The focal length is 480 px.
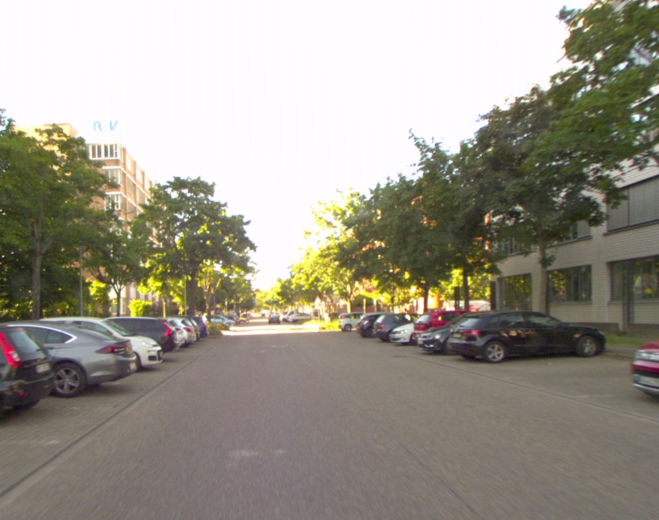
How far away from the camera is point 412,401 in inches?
348

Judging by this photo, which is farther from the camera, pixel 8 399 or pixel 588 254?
pixel 588 254

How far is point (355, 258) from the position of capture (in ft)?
117

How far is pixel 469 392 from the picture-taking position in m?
9.82

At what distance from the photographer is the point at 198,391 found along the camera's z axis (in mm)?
10084

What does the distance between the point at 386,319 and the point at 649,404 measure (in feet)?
53.2

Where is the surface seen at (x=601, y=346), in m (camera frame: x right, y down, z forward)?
(7.41, 2.51, 14.65)

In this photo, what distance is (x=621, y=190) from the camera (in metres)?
21.5

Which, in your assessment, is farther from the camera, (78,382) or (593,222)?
(593,222)

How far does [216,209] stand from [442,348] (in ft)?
68.8

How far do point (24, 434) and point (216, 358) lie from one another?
38.7 ft

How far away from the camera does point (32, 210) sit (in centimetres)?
1955

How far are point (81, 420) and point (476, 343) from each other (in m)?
10.5

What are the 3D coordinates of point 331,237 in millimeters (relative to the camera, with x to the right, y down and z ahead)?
(-252, -1837, 43424)

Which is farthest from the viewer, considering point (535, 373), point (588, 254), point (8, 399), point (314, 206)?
point (314, 206)

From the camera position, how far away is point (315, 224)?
45.4 m

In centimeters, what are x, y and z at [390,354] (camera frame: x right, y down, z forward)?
(212, 357, 1828)

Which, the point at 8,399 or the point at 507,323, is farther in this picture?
the point at 507,323

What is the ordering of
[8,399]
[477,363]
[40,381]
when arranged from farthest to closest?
[477,363] → [40,381] → [8,399]

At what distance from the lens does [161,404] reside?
867 centimetres

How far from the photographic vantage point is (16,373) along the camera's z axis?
6.06 metres

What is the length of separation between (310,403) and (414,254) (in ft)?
59.5

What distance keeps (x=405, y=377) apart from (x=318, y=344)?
12.5m
